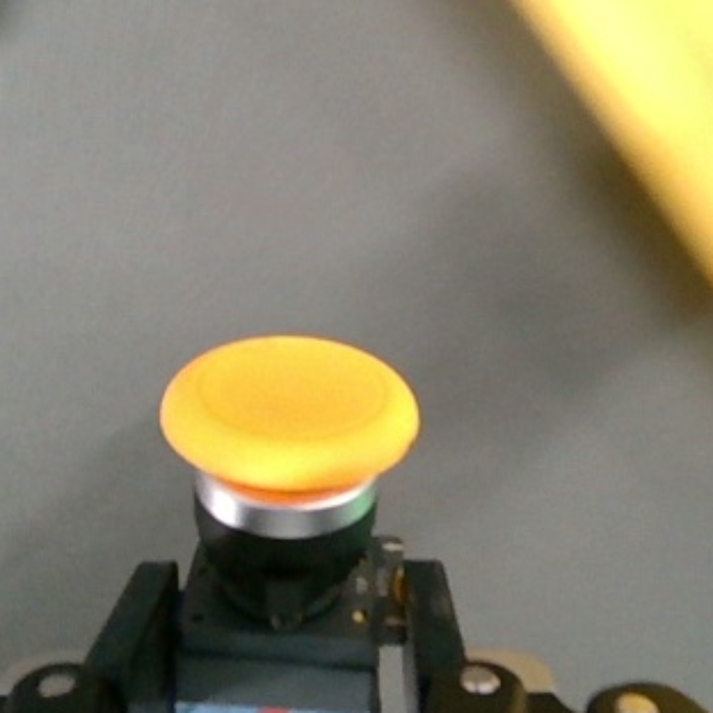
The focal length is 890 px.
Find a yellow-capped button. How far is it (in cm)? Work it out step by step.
Position in the image: (273, 412)
Edge pixels: (161, 415), (417, 415)
Size in the image = 417 - 161 = 256 px
Physical size ≈ 3.9 cm
Distance from the camera = focal length × physical size / size in the image = 890 × 3.9 / 256 = 13.6 cm
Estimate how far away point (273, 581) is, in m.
0.136
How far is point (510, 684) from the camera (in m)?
0.116
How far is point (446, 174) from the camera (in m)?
0.227
